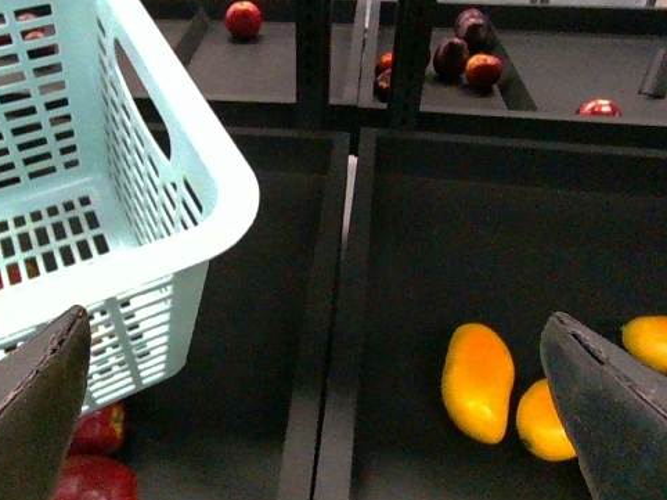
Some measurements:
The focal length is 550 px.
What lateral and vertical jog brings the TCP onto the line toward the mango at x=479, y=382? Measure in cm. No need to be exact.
17 cm right, then 30 cm down
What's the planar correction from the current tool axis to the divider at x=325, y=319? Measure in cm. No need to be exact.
4 cm right, then 27 cm down
